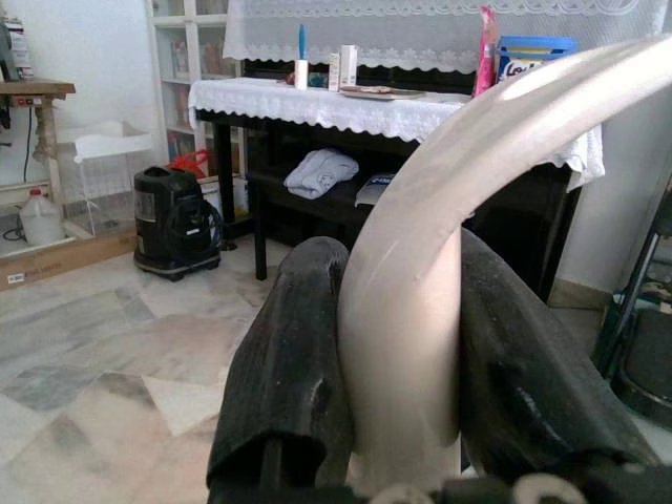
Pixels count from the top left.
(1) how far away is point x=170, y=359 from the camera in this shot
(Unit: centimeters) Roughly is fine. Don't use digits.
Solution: one hundred twenty-four centimetres
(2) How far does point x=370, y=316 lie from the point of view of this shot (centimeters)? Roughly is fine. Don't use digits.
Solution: six centimetres
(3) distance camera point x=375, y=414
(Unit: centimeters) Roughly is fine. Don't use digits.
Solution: seven centimetres
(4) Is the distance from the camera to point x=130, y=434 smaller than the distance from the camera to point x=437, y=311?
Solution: no
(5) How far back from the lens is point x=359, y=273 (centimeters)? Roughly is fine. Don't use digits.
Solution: six centimetres
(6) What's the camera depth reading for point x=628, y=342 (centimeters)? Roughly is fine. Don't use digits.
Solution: eighty-seven centimetres
